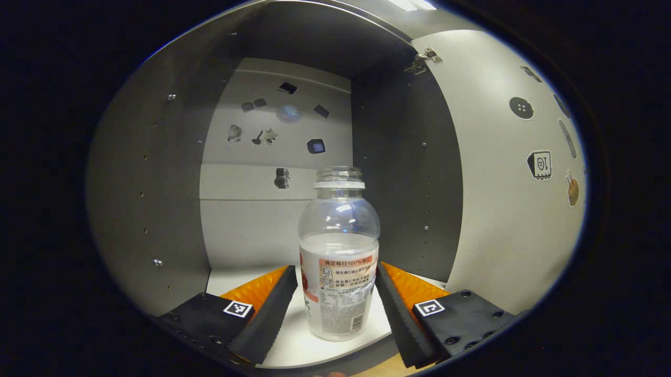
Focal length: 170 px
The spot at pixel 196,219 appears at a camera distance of 0.218 m.
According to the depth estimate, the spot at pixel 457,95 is 0.172 m from the camera.
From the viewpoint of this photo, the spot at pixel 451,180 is 0.212 m away.
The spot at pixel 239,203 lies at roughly 0.285 m from the camera.
